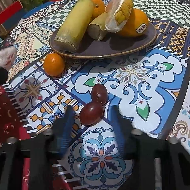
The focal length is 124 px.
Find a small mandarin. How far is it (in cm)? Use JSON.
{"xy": [53, 64], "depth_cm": 16.4}
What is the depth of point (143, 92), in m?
0.126
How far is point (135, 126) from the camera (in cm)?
10.7
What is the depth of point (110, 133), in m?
0.109
